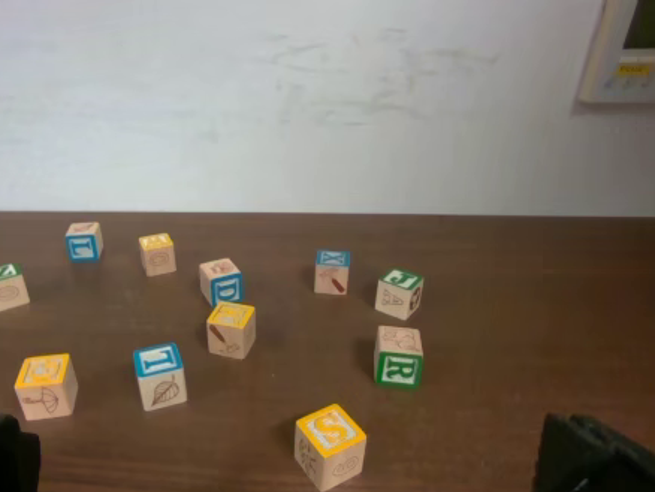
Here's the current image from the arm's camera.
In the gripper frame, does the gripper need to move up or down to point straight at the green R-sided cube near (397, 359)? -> Down.
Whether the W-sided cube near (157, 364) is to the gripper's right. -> No.
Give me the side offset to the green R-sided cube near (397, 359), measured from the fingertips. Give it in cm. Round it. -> Right by 9 centimetres.
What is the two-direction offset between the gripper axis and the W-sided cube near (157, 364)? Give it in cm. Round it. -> Left by 7 centimetres, down by 12 centimetres.
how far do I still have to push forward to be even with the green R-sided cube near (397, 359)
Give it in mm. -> Roughly 208 millimetres.
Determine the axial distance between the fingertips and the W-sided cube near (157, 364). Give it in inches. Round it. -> Roughly 8 inches.
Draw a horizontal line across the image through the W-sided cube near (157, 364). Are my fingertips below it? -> Yes.
